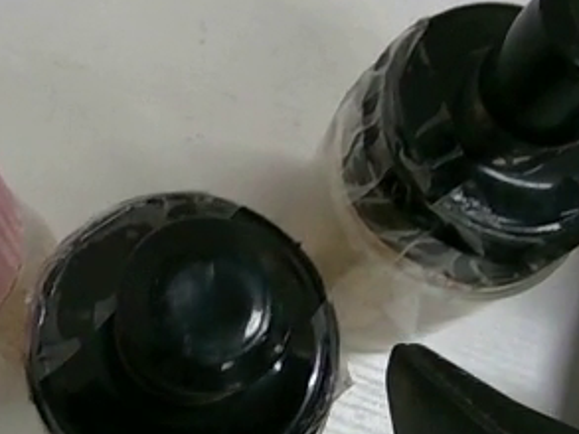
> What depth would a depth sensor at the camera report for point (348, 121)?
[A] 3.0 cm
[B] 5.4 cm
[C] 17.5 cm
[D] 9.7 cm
[C] 17.5 cm
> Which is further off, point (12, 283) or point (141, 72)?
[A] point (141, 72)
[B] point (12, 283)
[A] point (141, 72)
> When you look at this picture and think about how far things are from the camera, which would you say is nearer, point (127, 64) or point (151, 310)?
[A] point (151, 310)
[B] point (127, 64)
[A] point (151, 310)
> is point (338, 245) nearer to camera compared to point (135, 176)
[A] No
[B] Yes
[B] Yes
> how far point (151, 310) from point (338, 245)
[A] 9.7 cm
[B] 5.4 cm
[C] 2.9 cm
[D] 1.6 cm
[A] 9.7 cm
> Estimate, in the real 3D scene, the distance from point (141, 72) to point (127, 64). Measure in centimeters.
0.6 cm.
